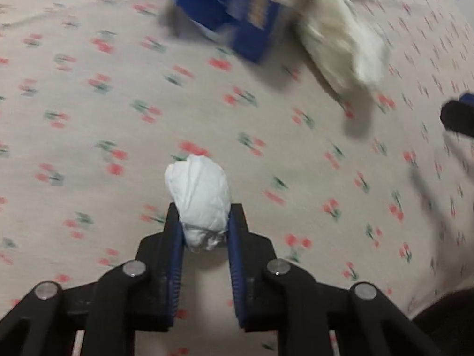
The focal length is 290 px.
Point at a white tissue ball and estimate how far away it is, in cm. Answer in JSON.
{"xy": [199, 200], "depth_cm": 10.4}
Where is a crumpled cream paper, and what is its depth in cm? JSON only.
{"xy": [345, 45], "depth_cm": 15.3}
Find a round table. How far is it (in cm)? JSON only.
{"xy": [28, 127], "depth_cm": 14.5}
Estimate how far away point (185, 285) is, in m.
0.13
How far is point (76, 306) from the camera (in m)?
0.06
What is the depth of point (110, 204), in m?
0.14
